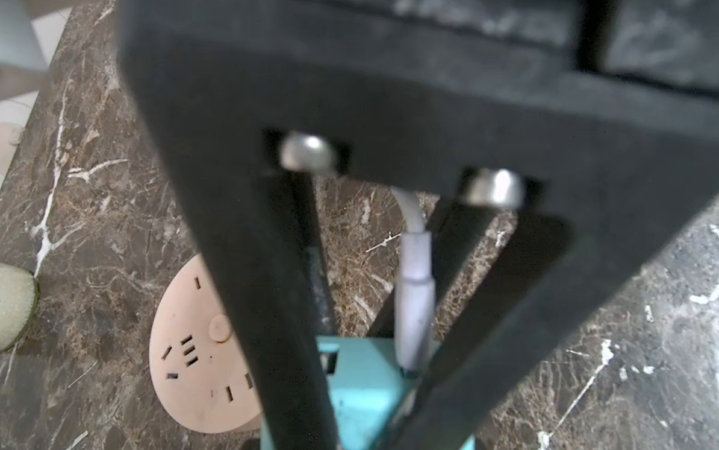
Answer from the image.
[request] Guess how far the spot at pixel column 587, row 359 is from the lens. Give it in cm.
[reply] The spot at pixel column 587, row 359 sits about 19.2 centimetres away.
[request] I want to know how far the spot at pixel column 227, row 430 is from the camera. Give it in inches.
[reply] Approximately 8.2 inches.
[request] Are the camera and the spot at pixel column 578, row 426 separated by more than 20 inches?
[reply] no
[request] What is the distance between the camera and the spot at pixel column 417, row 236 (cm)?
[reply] I'd estimate 8.4 centimetres.
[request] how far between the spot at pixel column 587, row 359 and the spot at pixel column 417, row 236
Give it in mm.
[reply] Somewhere around 156 millimetres.
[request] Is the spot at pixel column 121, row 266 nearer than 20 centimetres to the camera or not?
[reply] no
